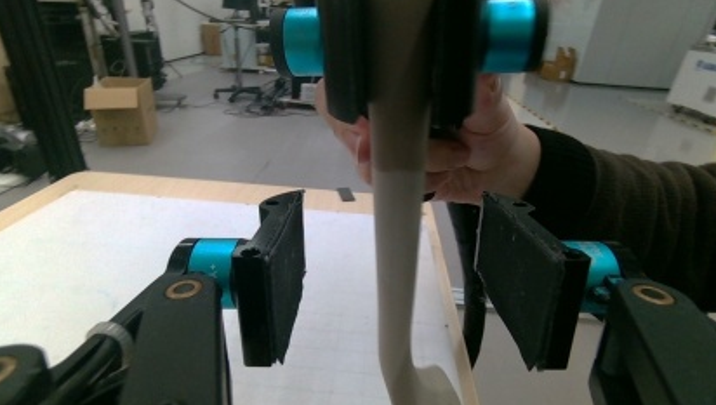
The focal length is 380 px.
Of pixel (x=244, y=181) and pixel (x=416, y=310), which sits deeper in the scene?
pixel (x=244, y=181)

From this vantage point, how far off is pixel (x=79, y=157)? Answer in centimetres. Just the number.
118.8

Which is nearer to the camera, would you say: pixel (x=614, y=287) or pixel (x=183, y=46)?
pixel (x=614, y=287)

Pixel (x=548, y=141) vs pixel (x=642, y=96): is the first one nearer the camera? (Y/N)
Y.

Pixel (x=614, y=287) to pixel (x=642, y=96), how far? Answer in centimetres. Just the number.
498.0

